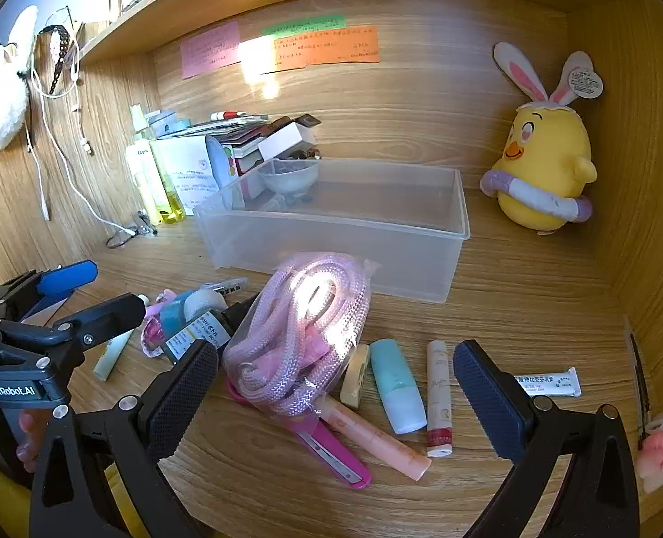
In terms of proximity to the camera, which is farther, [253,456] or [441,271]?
[441,271]

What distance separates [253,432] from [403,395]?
0.330 ft

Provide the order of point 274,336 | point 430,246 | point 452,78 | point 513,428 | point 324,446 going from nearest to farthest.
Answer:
point 513,428
point 324,446
point 274,336
point 430,246
point 452,78

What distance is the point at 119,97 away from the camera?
35.2 cm

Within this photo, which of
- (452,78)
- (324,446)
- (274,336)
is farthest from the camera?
(452,78)

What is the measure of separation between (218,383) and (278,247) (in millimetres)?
133

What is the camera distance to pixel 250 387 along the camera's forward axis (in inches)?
6.07

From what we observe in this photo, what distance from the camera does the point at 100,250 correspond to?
1.288 feet

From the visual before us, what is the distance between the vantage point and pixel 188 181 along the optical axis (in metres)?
0.400

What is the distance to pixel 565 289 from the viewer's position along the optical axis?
221 mm

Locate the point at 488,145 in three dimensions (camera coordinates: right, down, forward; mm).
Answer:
(253, -199, 372)

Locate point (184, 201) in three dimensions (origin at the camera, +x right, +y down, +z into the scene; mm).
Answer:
(-257, -118, 437)

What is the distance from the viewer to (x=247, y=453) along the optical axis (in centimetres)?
14.5

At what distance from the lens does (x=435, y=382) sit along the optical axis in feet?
0.537

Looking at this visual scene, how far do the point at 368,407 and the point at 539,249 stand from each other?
0.284 m

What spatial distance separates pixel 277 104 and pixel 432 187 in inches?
12.18

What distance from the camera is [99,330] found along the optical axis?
9.7 cm

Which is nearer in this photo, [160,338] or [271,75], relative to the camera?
[160,338]

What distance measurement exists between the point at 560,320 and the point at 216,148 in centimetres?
47.3

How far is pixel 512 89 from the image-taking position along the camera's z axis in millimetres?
299

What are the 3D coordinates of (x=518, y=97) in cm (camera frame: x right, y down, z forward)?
(29.0, -26.5, 30.3)

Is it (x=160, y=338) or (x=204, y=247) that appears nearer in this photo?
(x=160, y=338)

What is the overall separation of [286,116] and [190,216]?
0.778 ft
